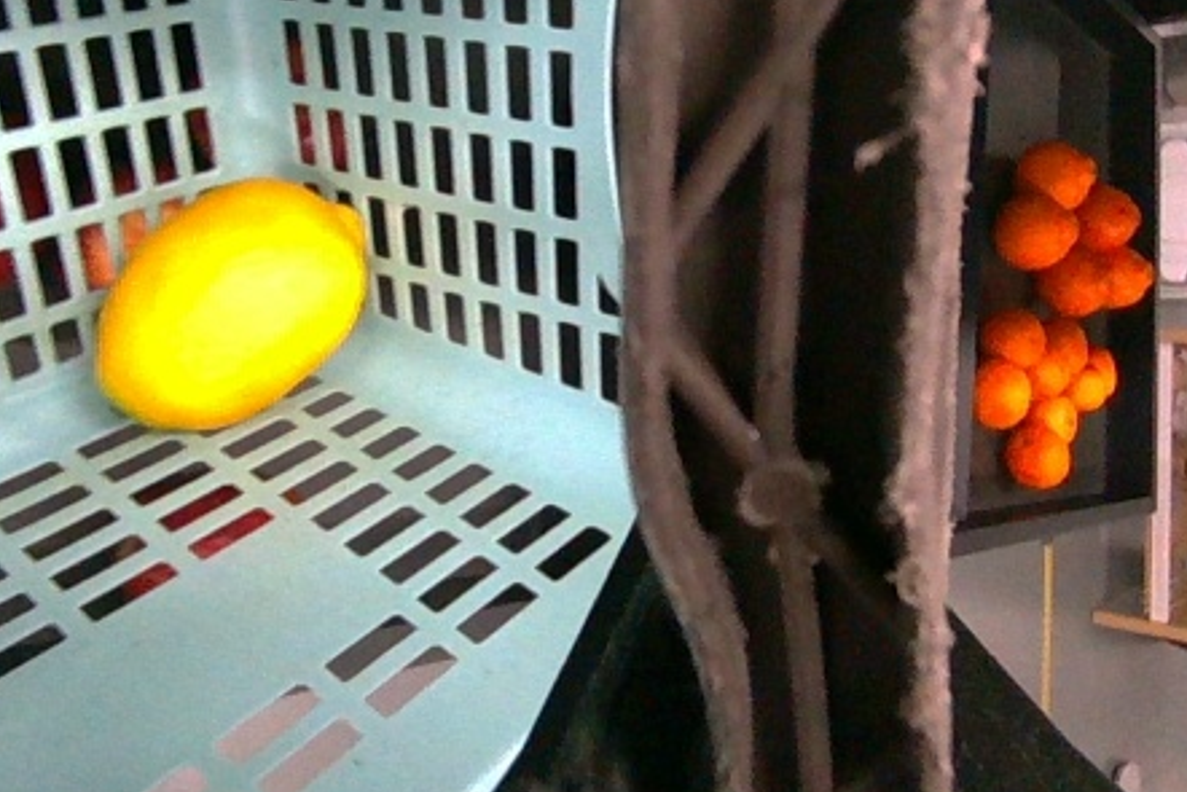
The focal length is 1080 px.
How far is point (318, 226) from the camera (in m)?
0.176
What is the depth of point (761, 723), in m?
0.062
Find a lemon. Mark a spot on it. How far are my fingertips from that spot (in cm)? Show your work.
Where the fingertips would meet: pixel (747, 477), depth ≈ 10.2 cm
Lemon: pixel (232, 304), depth ≈ 16.7 cm
Ahead = object depth - fingertip depth = 16.7 - 10.2 = 6.5 cm
Right of the fingertips ≈ -7.4 cm
Down from the fingertips ≈ -1.5 cm
Total distance = √(ahead² + right² + down²) = √(6.5² + (-7.4)² + (-1.5)²) = 10.0 cm
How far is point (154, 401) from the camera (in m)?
0.165
